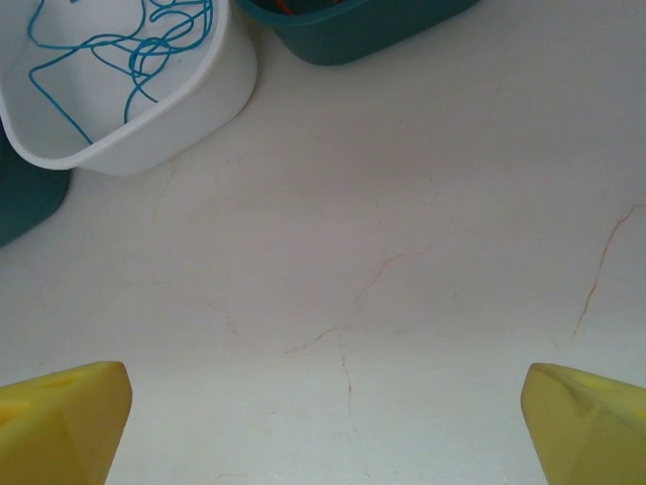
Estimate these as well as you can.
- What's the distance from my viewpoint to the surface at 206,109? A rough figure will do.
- 24 cm.
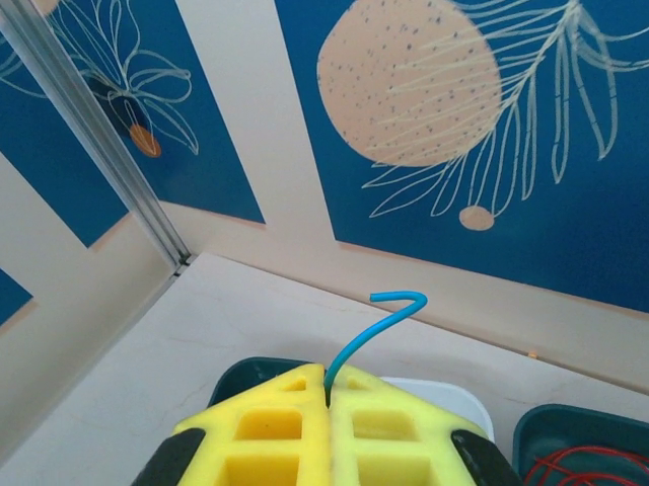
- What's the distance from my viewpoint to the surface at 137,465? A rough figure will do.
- 53 cm.
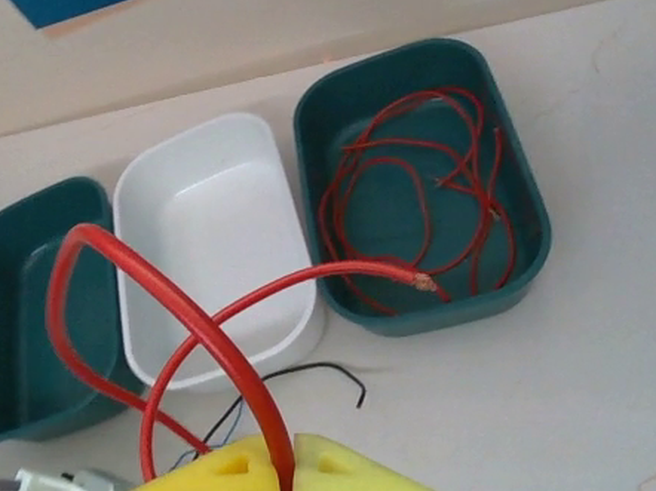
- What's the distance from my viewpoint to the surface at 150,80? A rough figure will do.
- 66 cm.
